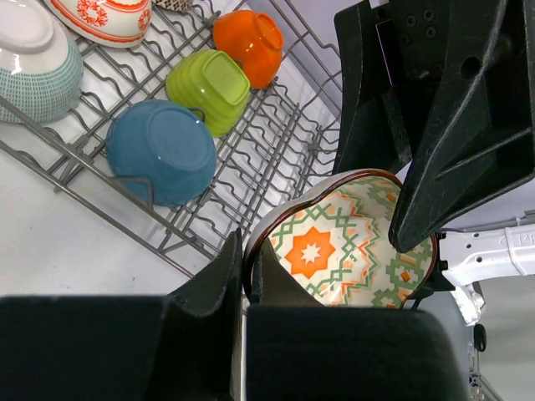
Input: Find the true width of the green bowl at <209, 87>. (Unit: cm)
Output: About 9.5 centimeters across.
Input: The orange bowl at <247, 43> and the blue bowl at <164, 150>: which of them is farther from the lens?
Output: I think the orange bowl.
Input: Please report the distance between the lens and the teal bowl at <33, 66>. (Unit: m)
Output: Roughly 0.247 meters from the viewpoint.
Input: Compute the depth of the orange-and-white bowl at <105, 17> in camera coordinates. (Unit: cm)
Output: Roughly 31.6 centimeters.
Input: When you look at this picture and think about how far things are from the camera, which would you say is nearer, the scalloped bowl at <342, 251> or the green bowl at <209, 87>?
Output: Going with the scalloped bowl.
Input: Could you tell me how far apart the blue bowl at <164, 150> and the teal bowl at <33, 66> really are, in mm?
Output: It's about 115 millimeters.
